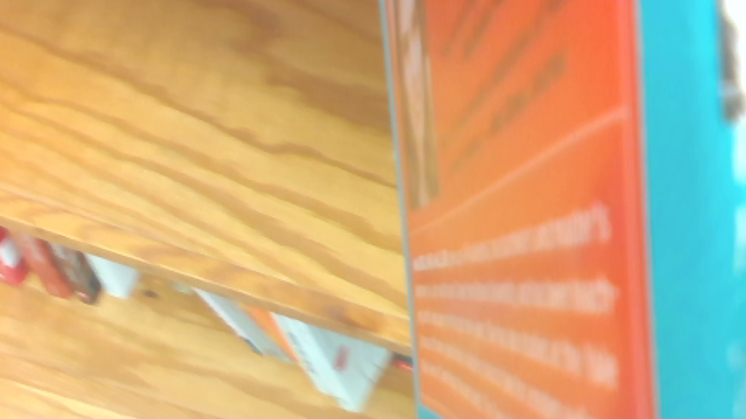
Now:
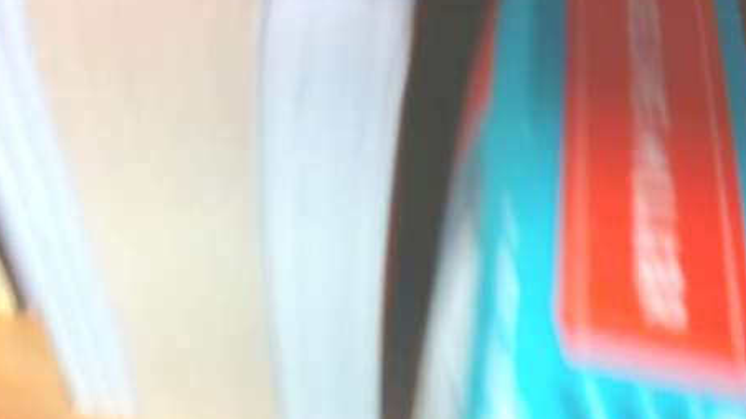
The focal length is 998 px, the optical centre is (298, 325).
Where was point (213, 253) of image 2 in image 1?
out of view
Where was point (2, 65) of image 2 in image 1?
out of view
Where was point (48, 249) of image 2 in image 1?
out of view
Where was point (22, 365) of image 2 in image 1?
out of view
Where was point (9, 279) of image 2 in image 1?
out of view
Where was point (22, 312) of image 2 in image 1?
out of view
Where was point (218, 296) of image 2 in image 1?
out of view
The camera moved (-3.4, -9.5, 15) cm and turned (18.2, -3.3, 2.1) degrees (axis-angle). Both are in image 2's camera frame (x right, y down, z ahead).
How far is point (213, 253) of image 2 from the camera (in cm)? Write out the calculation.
Match in image 1: out of view, so can't triangulate
Depth by eye: about 16.5 cm
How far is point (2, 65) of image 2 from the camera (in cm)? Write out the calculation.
Match in image 1: out of view, so can't triangulate
Depth by eye: about 15.3 cm
